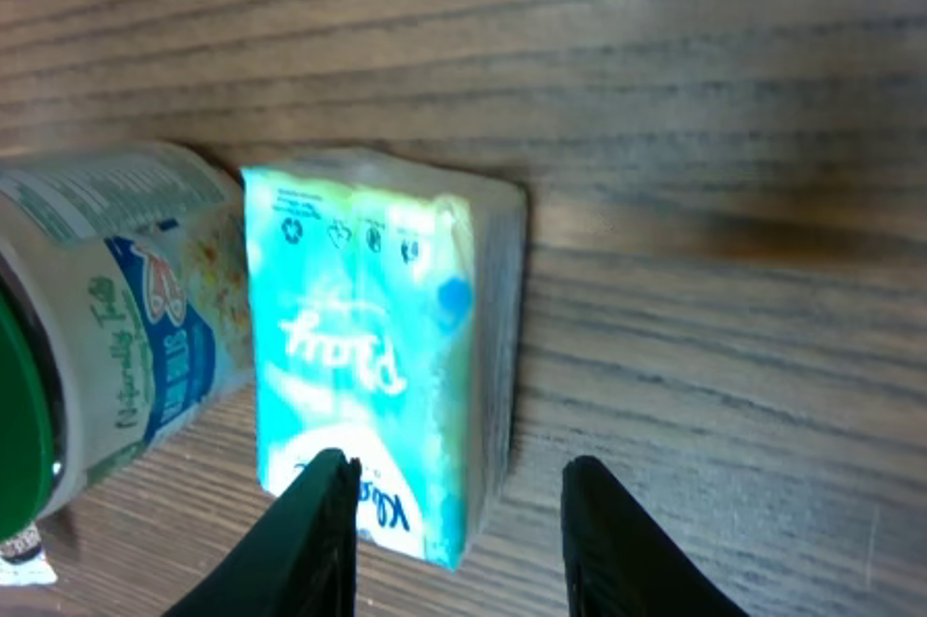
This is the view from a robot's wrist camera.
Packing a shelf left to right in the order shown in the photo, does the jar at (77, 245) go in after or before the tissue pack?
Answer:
before
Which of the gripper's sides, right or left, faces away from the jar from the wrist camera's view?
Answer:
right
